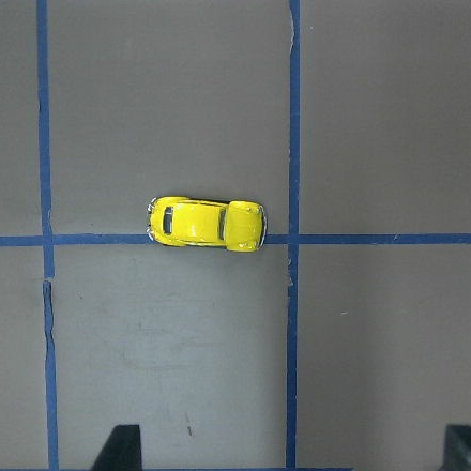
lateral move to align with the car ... left by 79 mm
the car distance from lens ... 453 mm
